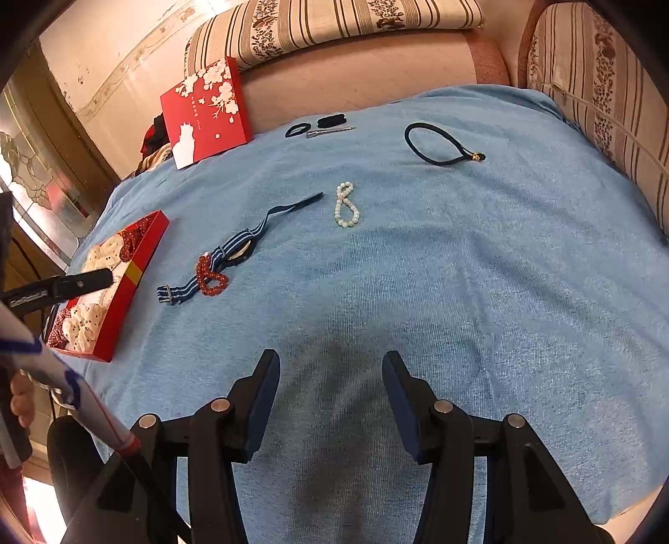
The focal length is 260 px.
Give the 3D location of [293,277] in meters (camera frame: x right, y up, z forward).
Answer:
(-0.032, 0.010, 0.218)

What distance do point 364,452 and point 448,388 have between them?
0.199ft

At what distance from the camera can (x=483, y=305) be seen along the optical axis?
0.149 metres

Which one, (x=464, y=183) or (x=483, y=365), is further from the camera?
(x=464, y=183)

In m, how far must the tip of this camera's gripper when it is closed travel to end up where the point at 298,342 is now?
0.055

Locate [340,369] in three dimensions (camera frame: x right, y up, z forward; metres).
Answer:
(0.006, -0.051, 0.158)

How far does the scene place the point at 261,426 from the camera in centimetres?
8.0

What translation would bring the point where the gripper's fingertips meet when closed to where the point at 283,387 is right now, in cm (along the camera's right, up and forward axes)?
(-3.3, -2.9, 3.2)

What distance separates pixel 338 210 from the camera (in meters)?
0.253

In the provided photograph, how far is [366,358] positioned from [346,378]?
18 millimetres

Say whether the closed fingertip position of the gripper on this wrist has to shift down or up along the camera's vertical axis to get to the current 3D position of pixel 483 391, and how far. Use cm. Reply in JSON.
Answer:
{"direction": "down", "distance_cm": 2.2}

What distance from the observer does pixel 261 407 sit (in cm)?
8.4

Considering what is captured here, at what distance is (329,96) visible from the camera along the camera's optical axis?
46.6 cm

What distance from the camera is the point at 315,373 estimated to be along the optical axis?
16.1 centimetres

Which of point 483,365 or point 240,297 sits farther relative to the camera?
point 240,297

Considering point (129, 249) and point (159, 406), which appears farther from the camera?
point (129, 249)

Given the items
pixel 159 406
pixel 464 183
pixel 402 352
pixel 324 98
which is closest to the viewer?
pixel 402 352

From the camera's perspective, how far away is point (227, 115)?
0.440 metres

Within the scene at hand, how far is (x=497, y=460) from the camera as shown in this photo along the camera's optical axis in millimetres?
54

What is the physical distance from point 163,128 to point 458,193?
38.28 inches

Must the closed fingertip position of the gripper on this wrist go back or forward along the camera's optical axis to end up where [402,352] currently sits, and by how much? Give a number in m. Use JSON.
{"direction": "forward", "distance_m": 0.023}

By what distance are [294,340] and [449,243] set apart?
141mm

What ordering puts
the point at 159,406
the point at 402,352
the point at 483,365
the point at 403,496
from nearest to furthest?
the point at 403,496 → the point at 483,365 → the point at 402,352 → the point at 159,406

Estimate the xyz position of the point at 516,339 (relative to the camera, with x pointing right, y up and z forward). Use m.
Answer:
(0.115, -0.031, 0.127)

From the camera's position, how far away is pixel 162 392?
18.3cm

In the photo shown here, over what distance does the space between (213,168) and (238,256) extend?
296 mm

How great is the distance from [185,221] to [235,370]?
11.23 inches
